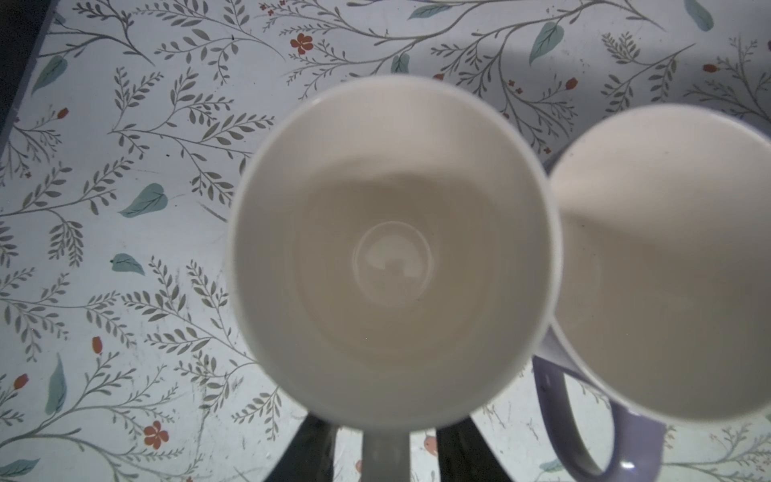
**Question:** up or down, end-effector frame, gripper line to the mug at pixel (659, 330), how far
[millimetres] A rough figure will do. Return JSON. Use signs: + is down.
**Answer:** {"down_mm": -8}

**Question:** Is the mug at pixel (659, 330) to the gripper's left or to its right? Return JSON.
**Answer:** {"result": "right"}

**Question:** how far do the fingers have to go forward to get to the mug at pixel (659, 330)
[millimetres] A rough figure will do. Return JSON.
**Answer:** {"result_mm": 21}

